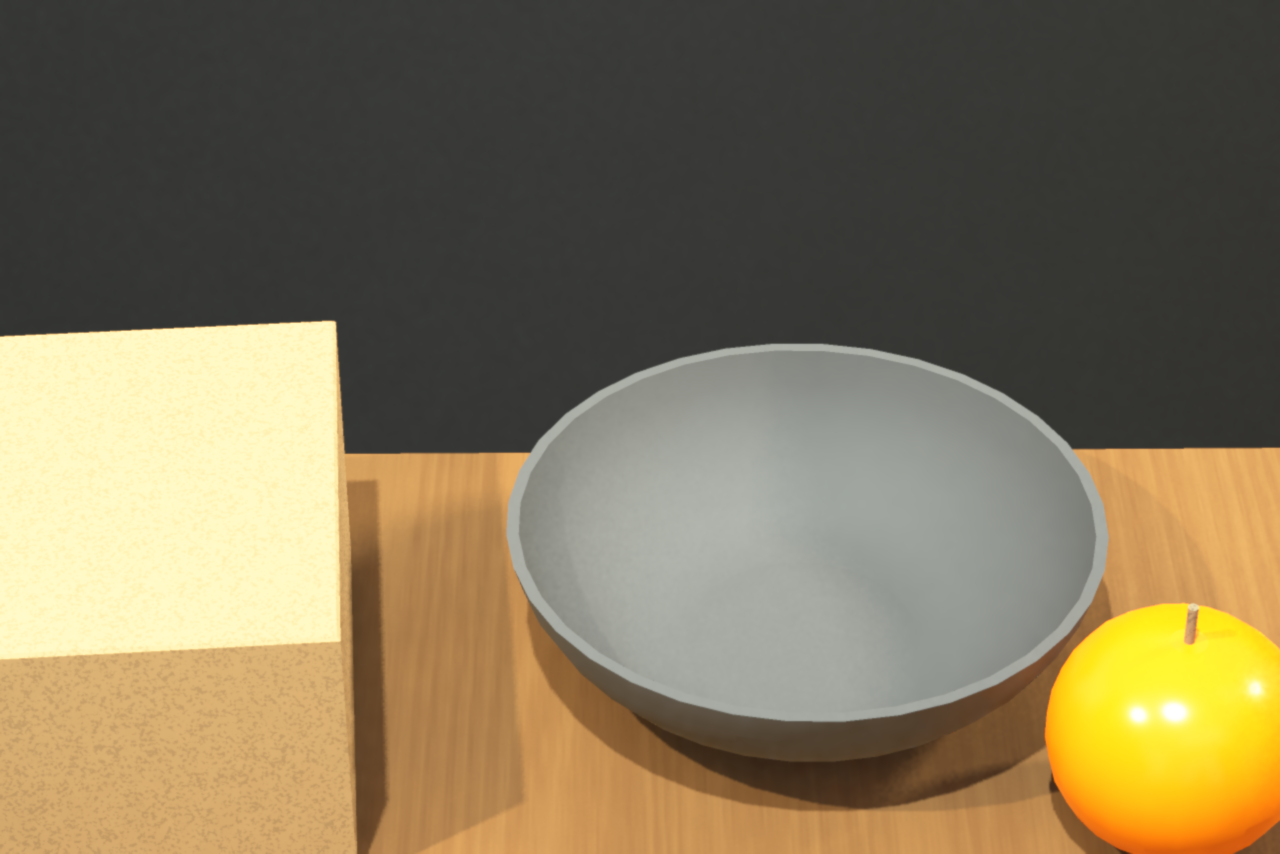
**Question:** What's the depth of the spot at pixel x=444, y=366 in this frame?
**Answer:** 123.2cm

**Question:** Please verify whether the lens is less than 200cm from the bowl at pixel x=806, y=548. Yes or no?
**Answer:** yes

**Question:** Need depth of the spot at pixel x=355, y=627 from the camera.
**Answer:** 86.3cm

